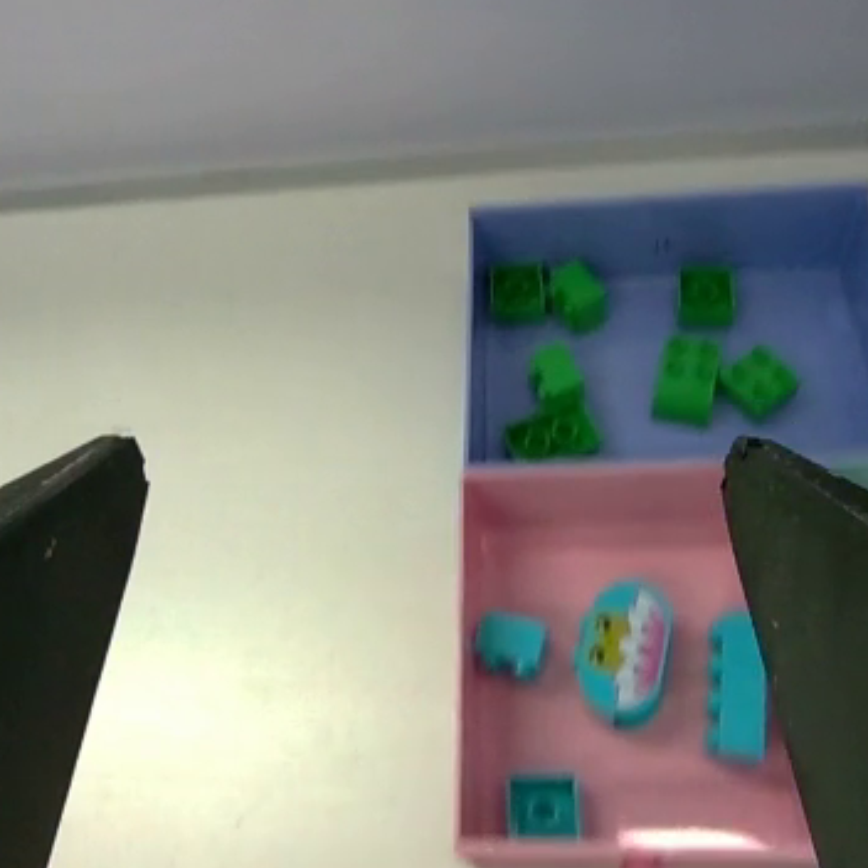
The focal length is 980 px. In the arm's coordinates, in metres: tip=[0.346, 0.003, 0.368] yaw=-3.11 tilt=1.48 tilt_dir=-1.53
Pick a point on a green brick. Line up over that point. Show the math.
Green brick: pixel (758, 380)
Where the gripper would land: (537, 818)
Gap right in the picture ≈ 0.133 m
Gap up in the picture ≈ 0.214 m
Picture right, in the arm's axes = (cos(yaw), sin(yaw)) = (cos(-3.11), sin(-3.11)) = (-1.000, -0.032)
Picture up, in the arm's axes = (-sin(yaw), cos(yaw)) = (0.032, -1.000)
Move = gap right × picture right + gap up × picture up = 0.133 × (-1.000, -0.032) + 0.214 × (0.032, -1.000) = (-0.126, -0.218) m
Goal = tip + move = (0.346, 0.003) + (-0.126, -0.218) = (0.220, -0.215) m
Distance to move = √((-0.126)² + (-0.218)²) = 0.252 m
Already lined up (within 0.02 m)? 0.252 ≥ 0.02, so no
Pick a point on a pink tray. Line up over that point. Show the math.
Pink tray: pixel (553, 533)
Where the gripper would land: (537, 818)
Gap right in the picture ≈ 0.015 m
Gap up in the picture ≈ 0.139 m
Picture right, in the arm's axes = (cos(yaw), sin(yaw)) = (cos(-3.11), sin(-3.11)) = (-1.000, -0.032)
Picture up, in the arm's axes = (-sin(yaw), cos(yaw)) = (0.032, -1.000)
Move = gap right × picture right + gap up × picture up = 0.015 × (-1.000, -0.032) + 0.139 × (0.032, -1.000) = (-0.011, -0.139) m
Goal = tip + move = (0.346, 0.003) + (-0.011, -0.139) = (0.335, -0.136) m
Distance to move = √((-0.011)² + (-0.139)²) = 0.139 m
Already lined up (within 0.02 m)? 0.139 ≥ 0.02, so no
